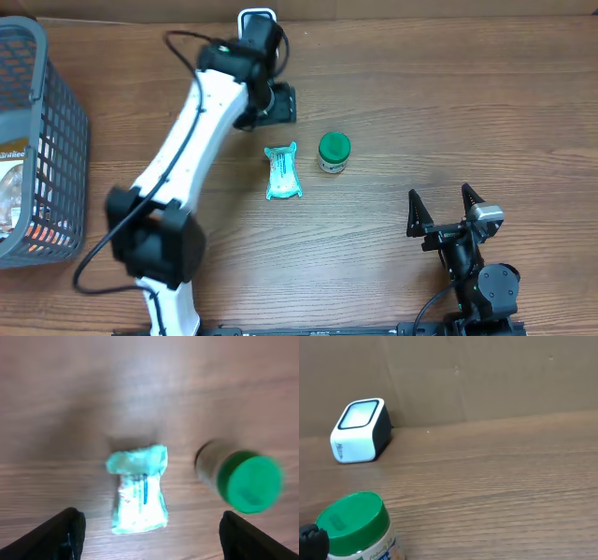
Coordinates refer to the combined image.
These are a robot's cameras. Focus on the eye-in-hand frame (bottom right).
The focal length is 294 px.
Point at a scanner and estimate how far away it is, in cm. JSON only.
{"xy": [360, 430], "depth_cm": 55.2}
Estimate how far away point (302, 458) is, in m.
0.640
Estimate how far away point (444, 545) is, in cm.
34.3
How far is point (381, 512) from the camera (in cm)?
28.6
